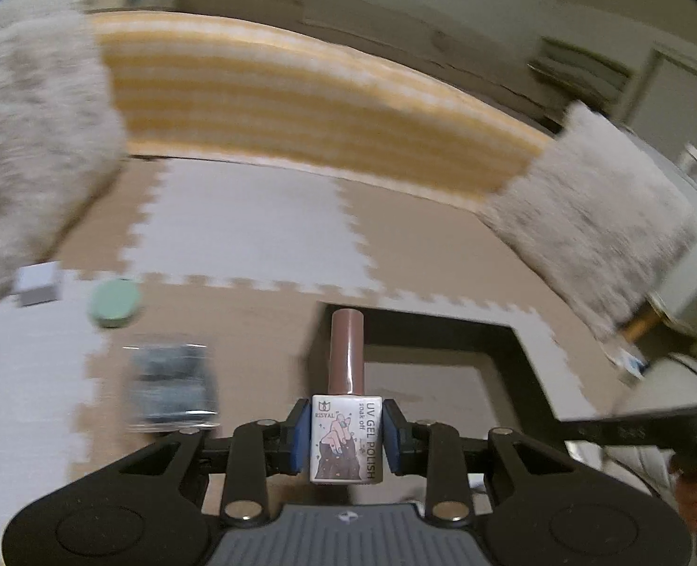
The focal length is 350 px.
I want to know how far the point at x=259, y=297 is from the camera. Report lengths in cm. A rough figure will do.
34 cm or so.

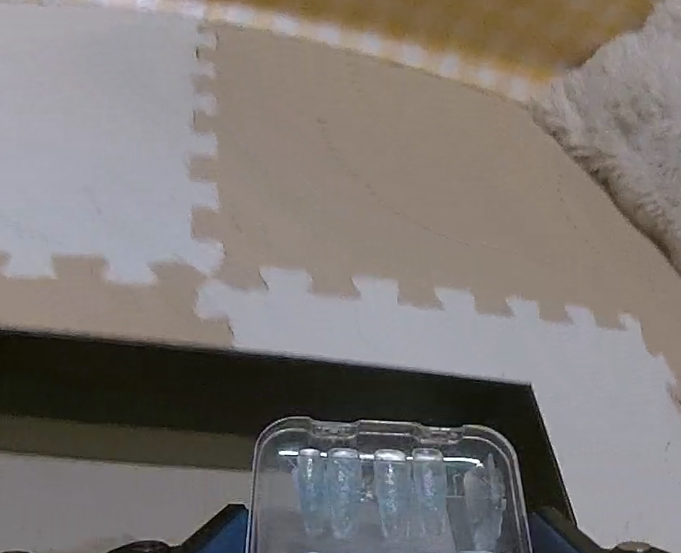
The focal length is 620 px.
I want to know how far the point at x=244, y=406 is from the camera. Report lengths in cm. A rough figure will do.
19 cm or so.

